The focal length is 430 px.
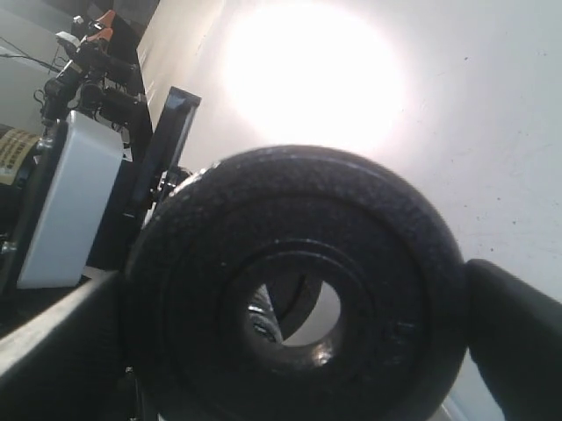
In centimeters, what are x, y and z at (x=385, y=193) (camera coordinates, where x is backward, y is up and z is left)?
(-9.5, 0.0, -2.3)

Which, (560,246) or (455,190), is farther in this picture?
(455,190)

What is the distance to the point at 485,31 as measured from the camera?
0.876ft

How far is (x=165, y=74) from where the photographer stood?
3.633 ft

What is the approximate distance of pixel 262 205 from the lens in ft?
0.31

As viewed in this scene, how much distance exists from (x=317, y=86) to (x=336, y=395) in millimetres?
349

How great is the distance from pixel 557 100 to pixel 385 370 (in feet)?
0.58

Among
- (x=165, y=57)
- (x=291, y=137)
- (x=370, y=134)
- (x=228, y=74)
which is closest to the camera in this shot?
(x=370, y=134)

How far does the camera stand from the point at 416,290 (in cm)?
9.8

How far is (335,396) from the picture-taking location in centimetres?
10.0

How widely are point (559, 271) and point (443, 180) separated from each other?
0.269ft

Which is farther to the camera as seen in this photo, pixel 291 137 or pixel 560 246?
pixel 291 137

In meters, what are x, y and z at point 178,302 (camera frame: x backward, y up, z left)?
(-0.097, -0.025, 0.023)

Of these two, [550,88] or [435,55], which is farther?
[435,55]

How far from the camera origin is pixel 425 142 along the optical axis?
270 millimetres

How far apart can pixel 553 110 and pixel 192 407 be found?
0.21 meters

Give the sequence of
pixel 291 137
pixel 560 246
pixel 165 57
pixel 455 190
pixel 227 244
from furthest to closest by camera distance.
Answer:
pixel 165 57, pixel 291 137, pixel 455 190, pixel 560 246, pixel 227 244

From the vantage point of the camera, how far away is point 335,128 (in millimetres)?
359

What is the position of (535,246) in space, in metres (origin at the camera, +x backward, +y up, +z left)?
(-0.191, -0.024, -0.111)

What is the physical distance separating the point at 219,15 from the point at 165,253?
0.85m

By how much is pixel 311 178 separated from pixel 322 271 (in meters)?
0.02

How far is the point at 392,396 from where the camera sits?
0.10 metres

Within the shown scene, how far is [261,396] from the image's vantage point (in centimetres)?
9.9
